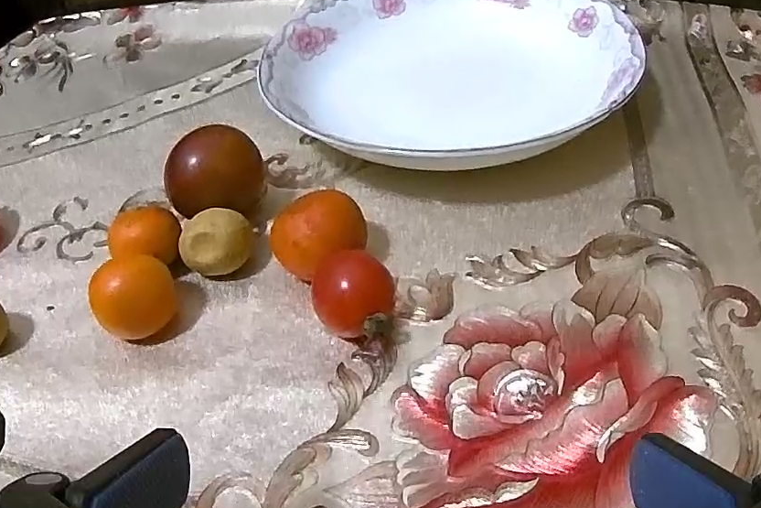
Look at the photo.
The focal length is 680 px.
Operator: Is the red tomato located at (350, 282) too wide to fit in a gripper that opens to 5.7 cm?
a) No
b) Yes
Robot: a
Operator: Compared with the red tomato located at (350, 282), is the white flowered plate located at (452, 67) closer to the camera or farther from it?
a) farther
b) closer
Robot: a
